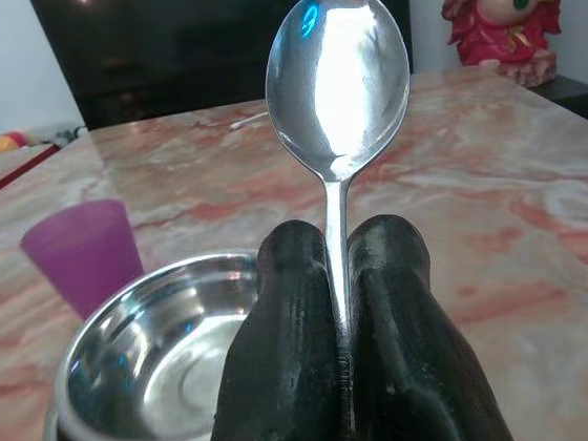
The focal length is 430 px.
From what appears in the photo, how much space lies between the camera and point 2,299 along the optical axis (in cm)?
40.5

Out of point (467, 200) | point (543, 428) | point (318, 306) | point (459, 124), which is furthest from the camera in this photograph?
point (459, 124)

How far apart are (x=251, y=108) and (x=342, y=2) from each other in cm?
77.7

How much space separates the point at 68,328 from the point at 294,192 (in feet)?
0.844

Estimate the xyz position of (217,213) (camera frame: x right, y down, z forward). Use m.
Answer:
(-0.084, -0.007, 0.475)

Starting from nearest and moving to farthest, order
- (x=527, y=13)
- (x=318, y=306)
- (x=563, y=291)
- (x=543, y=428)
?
1. (x=318, y=306)
2. (x=543, y=428)
3. (x=563, y=291)
4. (x=527, y=13)

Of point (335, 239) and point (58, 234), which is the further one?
point (58, 234)

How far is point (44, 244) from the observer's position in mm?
303

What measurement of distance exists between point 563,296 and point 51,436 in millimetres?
311

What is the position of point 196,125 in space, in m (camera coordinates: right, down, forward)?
(-0.189, -0.185, 0.841)

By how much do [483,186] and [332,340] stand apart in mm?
400

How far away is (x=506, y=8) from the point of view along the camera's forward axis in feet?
3.712

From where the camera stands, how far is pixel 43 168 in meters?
0.792

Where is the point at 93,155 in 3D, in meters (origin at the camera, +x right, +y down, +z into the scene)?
(-0.367, -0.119, 0.795)

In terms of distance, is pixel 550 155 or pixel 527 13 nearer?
pixel 550 155

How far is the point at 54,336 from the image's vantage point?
34.0 cm

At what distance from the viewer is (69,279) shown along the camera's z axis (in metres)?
0.296

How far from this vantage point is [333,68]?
0.119 m

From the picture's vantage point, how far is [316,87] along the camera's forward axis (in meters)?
0.121

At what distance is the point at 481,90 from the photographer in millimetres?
705

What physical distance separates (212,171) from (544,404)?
19.09 inches

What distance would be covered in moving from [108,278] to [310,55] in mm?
251

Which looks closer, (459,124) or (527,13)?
(459,124)
